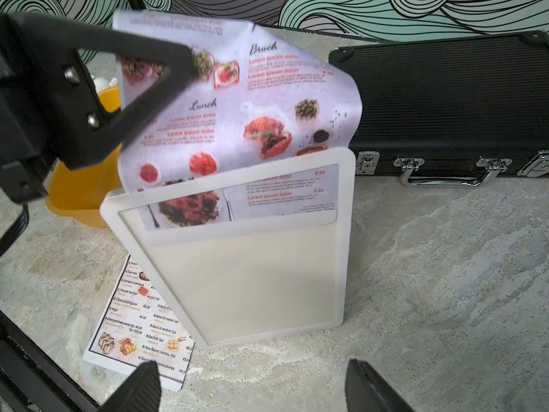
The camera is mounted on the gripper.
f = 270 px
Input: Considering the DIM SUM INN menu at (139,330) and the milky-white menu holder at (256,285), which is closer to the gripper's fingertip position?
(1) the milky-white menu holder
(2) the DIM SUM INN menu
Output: (1)
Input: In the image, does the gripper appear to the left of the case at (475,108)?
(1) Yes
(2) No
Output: (1)
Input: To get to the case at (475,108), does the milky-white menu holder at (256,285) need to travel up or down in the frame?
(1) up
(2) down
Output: (1)
